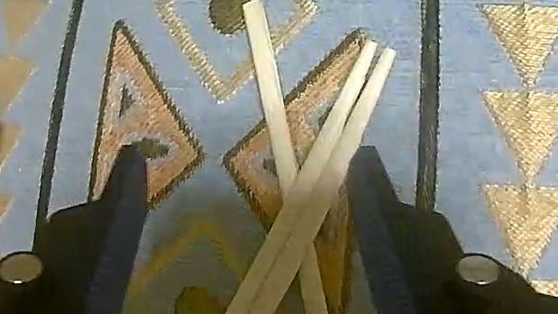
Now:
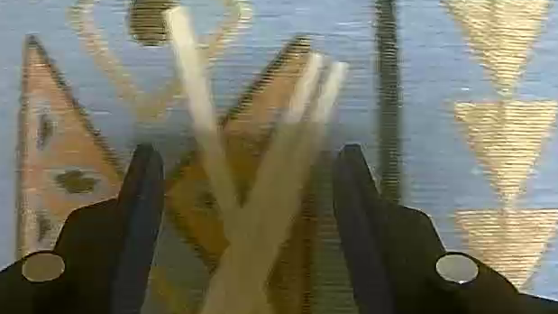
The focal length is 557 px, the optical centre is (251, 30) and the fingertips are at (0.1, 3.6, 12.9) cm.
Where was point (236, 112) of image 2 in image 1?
[299, 91]
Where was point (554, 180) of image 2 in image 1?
out of view
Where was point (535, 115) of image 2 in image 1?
[554, 104]
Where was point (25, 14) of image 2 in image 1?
[115, 2]
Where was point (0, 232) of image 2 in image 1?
[72, 192]
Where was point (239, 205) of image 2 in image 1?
[296, 171]
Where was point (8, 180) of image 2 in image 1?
[86, 145]
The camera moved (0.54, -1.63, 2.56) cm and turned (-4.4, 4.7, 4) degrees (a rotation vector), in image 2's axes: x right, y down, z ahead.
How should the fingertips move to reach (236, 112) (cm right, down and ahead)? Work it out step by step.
Same point in image 1: (299, 91)
Lens distortion: small
With the camera's turn undone = (299, 91) rotated by (4.4, -4.7, -4) degrees = (256, 46)
Parallax in y = 46 - 112 = -66 px
Pixels from centre = 46 - 30 = 16 px
Depth = (focal length * move down - pixels from centre * move ahead) / parallax = (557 * (-1.63) - 16 * 2.56) / (-66) = (-907.91 - 40.96) / (-66) = -948.87 / (-66) = 14.4 cm
Right of the camera = (x - centre x) * depth / focal length = (236 - 251) * 14.4 / 557 = -0.4 cm
Down from the camera = (y - centre y) * depth / focal length = (112 - 30) * 14.4 / 557 = 2.1 cm
Offset = (right, down, depth) - fingertips = (-0.4, 2.1, 14.4) - (0.1, 3.6, 12.9) = (-0.5, -1.5, 1.5) cm
Between the fingers? no
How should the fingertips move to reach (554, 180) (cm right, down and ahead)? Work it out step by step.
Same point in image 1: out of view, so can't triangulate
Depth: about 11.8 cm
Right of the camera: about 7.4 cm
Down from the camera: about 3.6 cm
Offset = (right, down, depth) - fingertips = (7.4, 3.6, 11.8) - (0.1, 3.6, 12.9) = (7.3, 0.0, -1.1) cm
Between the fingers? no
